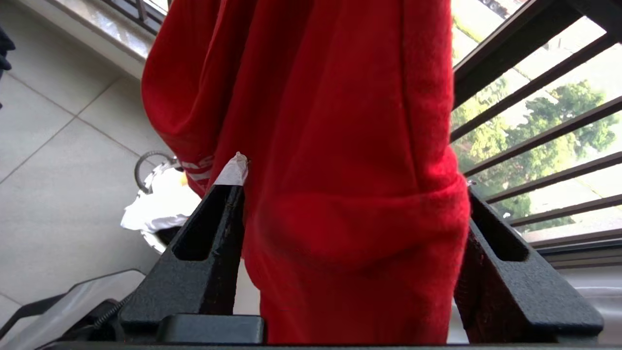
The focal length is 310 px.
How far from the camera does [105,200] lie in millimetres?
1153

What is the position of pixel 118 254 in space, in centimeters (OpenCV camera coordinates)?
(-68.5, 28.6, 110.3)

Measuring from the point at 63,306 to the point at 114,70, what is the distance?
0.96 meters

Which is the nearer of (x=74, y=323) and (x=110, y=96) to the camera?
(x=74, y=323)

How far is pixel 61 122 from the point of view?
119.7 cm

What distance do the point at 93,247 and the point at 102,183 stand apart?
236 millimetres

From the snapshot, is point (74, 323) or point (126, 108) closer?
point (74, 323)

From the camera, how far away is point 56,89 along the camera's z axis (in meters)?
1.23

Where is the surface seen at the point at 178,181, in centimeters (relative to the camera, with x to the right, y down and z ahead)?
(-39.8, 1.9, 93.7)

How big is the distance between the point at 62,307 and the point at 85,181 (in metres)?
0.49

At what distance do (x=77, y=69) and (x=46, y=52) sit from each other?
0.13 m

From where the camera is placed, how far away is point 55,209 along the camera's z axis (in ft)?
3.58

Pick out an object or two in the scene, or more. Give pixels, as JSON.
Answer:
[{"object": "red shirt", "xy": [340, 146]}]

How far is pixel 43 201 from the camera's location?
109.0 cm

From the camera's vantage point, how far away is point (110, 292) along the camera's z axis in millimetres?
860

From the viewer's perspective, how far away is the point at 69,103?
4.037 feet

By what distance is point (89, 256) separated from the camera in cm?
107.4
